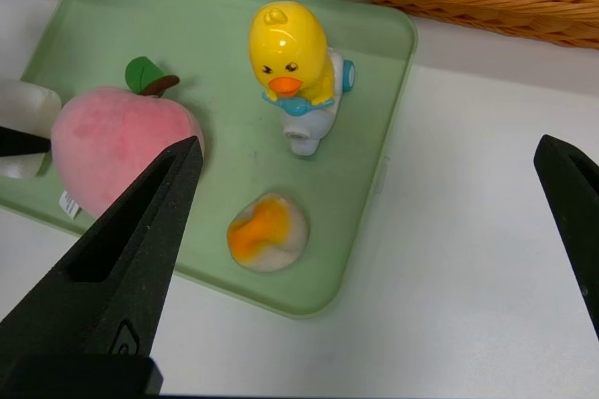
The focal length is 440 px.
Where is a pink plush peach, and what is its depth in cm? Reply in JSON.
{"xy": [116, 127], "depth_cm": 31.0}
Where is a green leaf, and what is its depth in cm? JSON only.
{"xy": [142, 73], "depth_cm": 36.6}
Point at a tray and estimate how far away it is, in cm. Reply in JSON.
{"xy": [130, 14], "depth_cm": 45.6}
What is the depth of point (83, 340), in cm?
6.3
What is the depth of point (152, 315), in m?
0.087
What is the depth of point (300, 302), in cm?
33.4
